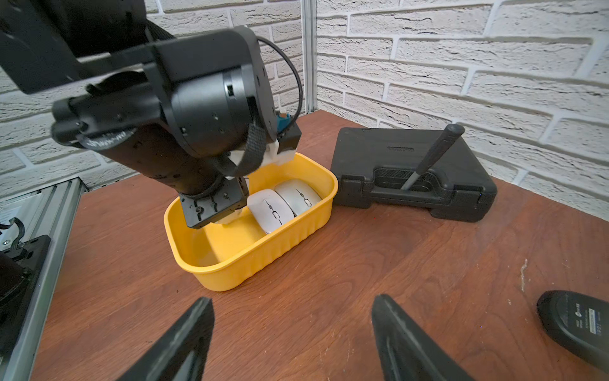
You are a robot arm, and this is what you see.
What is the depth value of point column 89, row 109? roughly 126 mm
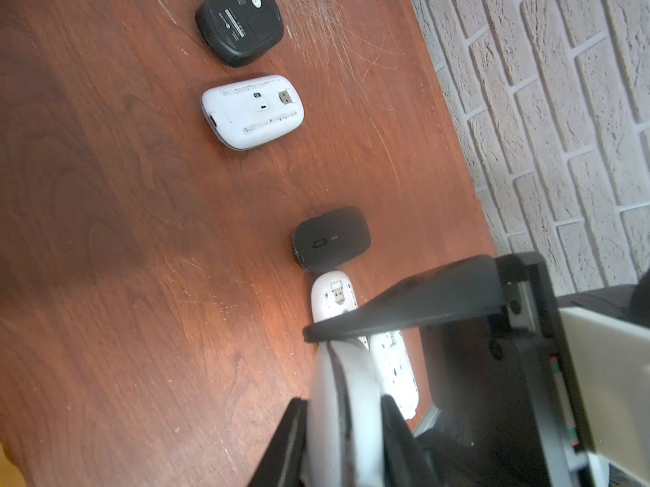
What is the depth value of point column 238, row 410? roughly 242 mm
